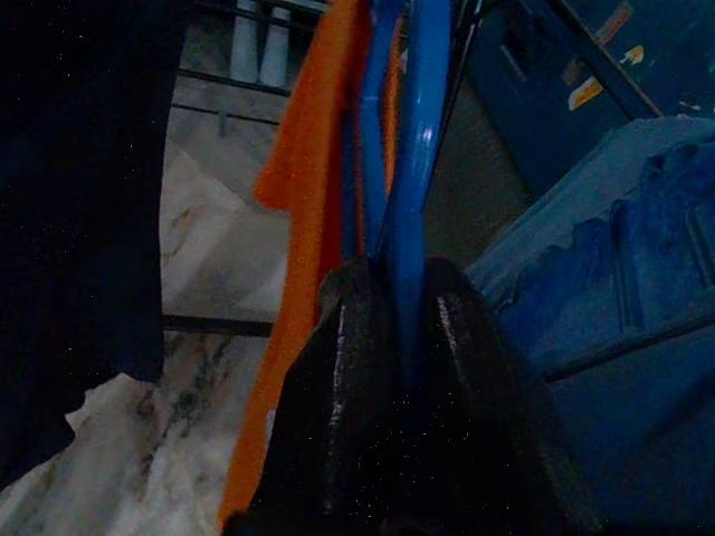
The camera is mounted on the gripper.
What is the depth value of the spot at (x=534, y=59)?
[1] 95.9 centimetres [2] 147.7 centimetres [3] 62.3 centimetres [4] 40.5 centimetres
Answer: [3]
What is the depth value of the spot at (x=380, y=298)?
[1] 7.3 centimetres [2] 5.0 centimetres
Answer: [1]
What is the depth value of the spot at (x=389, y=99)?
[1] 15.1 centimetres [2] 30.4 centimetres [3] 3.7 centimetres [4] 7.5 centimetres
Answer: [1]
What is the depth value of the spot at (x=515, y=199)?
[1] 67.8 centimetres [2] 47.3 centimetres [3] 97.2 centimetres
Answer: [1]
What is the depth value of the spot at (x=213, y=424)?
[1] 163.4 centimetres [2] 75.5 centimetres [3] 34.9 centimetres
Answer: [2]
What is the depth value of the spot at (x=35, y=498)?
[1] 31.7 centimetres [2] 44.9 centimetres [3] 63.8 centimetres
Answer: [3]
